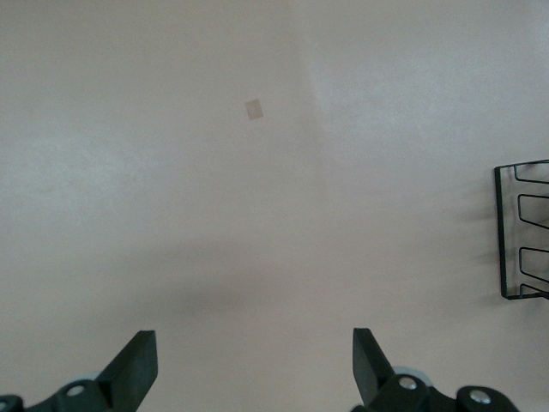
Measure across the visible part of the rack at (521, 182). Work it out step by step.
Physical size ≈ 22.9 cm
Opposite edges: (521, 163), (521, 299)
Size in the image = 299 - 163 = 136 px
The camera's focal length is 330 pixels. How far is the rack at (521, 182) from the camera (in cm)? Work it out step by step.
Distance from the camera = focal length · physical size / size in the image = 330 · 22.9 / 136 = 55.6 cm
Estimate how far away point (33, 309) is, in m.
0.597
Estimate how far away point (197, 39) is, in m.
0.535
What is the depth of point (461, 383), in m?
0.582
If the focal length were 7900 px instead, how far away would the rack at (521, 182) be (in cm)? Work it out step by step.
Distance from the camera = focal length · physical size / size in the image = 7900 · 22.9 / 136 = 1330.2 cm
